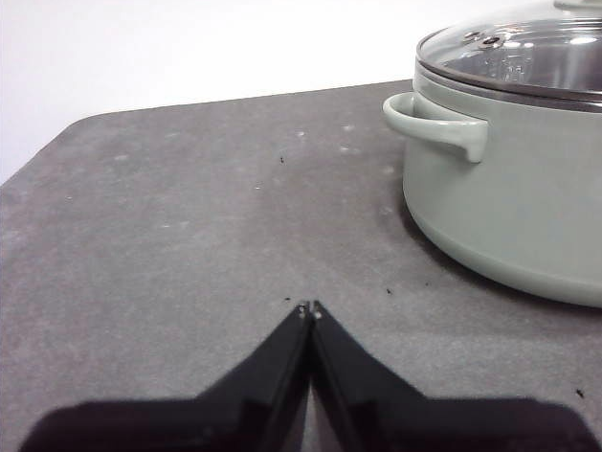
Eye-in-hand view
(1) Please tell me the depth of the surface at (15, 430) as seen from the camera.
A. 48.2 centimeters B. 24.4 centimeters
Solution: B
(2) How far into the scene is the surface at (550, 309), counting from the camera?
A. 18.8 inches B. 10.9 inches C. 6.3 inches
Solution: B
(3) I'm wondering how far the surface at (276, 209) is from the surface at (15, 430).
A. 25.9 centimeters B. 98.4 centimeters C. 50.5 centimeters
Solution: A
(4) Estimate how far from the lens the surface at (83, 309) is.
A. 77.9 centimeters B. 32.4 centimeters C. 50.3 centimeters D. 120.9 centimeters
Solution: B
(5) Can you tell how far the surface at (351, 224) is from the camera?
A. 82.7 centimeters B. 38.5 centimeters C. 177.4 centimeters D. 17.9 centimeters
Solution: B
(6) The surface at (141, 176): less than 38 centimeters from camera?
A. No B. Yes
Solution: A
